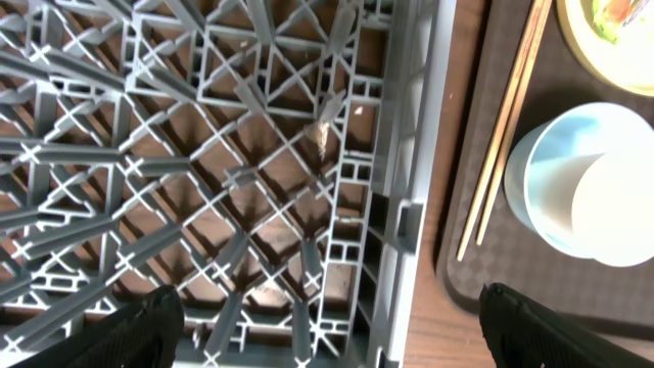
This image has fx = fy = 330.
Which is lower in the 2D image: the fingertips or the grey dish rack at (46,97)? The fingertips are lower in the 2D image.
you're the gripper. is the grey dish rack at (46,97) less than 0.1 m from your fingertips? No
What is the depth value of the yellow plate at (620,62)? Along the camera's viewing axis, the yellow plate is 0.295 m out.
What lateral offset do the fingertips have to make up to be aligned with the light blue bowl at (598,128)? In the left-right direction, the light blue bowl is displaced from the claw by 0.229 m right.
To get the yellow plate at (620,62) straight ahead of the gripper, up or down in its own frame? For pointing at the yellow plate at (620,62), the required vertical shift in the gripper's own frame is up.
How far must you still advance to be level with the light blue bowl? The approach depth from the fingertips to the light blue bowl is about 0.202 m.
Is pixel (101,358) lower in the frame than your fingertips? Yes.
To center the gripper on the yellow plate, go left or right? Measured against the claw, the yellow plate lies right.
